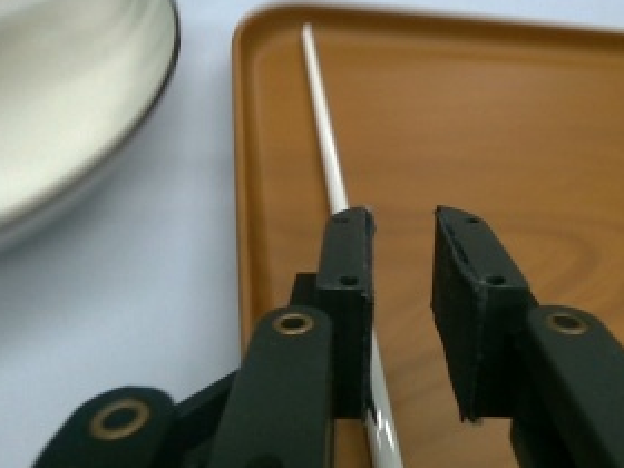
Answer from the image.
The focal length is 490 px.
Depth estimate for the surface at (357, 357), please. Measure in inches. Roughly 3.0 in.
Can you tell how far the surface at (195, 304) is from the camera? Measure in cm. Roughly 13.6 cm.
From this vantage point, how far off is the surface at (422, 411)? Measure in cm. Roughly 12.3 cm.
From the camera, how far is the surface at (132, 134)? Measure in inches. Roughly 5.0 in.
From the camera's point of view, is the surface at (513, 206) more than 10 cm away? Yes.
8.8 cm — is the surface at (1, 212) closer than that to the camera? No.
